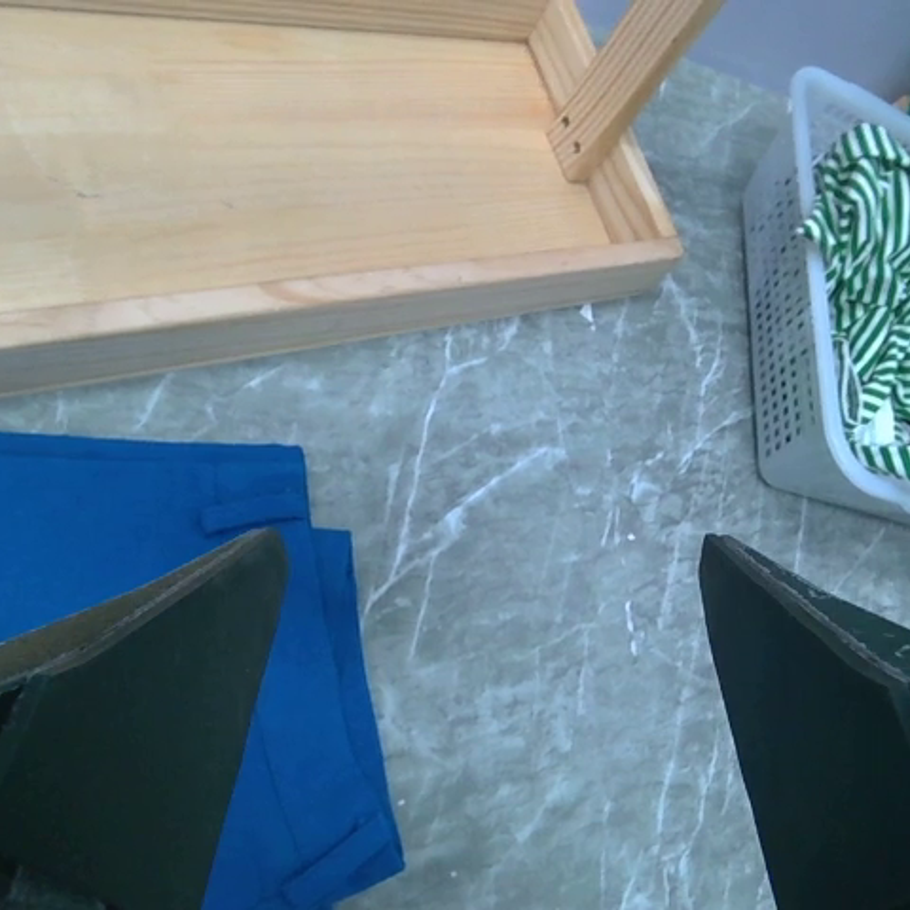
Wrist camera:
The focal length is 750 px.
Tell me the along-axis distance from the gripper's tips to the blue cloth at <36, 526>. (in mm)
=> 91 mm
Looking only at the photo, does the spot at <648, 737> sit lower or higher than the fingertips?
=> lower
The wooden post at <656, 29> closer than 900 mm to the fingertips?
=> yep
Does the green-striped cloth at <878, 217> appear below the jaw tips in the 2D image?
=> nope
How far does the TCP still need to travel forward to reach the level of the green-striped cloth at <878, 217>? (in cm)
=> 34.0 cm
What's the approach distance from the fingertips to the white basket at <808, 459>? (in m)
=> 0.230 m
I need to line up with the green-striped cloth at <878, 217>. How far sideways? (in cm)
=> right by 23.0 cm
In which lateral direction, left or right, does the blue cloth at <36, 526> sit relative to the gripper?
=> left
